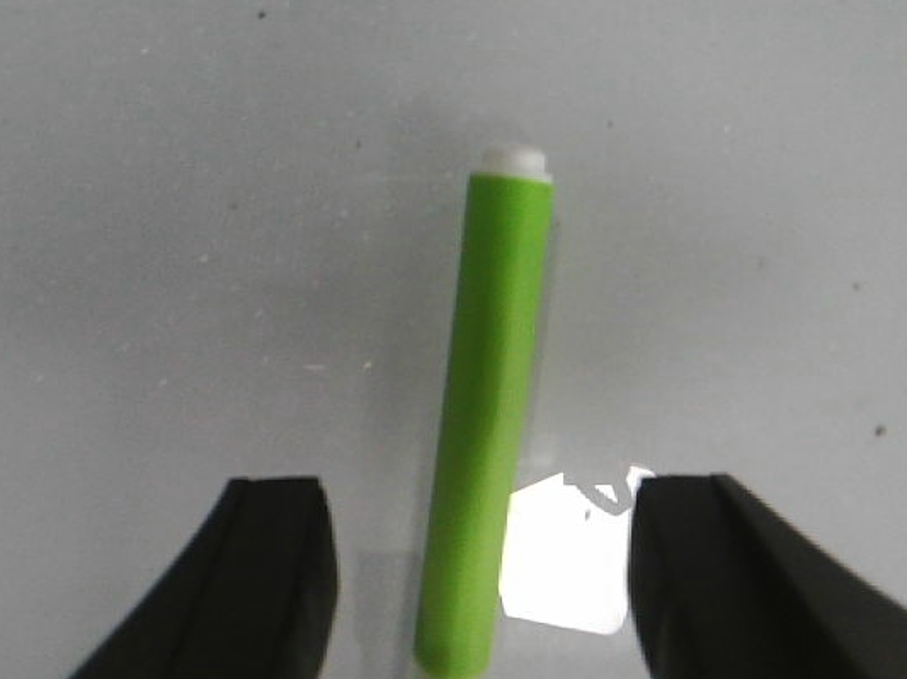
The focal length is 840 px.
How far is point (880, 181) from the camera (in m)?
0.17
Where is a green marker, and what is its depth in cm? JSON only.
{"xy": [509, 198], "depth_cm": 15.4}
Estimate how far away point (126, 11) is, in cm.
16.0
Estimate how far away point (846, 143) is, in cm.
16.7
